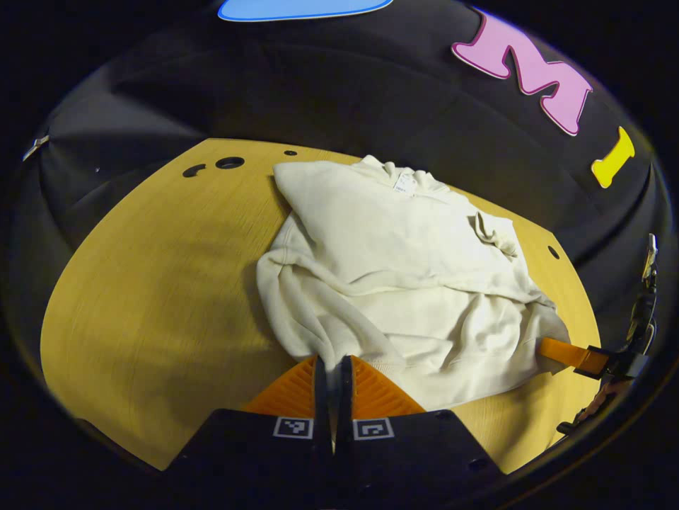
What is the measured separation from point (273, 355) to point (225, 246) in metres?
0.142

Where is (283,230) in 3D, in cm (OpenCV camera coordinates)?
(-6.0, -3.0, 23.9)

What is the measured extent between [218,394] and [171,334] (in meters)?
0.074

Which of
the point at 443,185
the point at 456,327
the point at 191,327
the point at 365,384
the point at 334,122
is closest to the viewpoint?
the point at 365,384

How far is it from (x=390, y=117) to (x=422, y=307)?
36.4 centimetres

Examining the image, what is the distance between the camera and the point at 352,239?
238 mm

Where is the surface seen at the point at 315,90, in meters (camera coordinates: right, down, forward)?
(-0.039, -0.325, 0.293)

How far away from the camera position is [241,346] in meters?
0.161

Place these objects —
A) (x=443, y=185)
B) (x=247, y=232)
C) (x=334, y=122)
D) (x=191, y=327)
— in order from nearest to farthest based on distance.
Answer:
(x=191, y=327) < (x=247, y=232) < (x=334, y=122) < (x=443, y=185)

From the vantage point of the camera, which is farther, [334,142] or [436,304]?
[334,142]

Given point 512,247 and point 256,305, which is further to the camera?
point 512,247

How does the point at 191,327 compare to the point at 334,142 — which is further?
the point at 334,142

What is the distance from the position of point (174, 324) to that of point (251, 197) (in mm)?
212

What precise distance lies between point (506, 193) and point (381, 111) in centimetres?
37.1

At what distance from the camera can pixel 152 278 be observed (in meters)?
0.178

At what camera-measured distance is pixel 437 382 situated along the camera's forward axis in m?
0.154

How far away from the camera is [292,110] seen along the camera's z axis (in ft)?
1.115

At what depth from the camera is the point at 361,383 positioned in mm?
103

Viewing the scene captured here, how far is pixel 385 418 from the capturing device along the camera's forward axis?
0.218 feet

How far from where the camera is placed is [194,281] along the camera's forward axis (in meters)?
0.191

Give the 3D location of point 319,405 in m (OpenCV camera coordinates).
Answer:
(-0.009, 0.078, 0.082)

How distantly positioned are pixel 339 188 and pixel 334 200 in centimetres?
2.5

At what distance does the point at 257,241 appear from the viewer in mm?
240
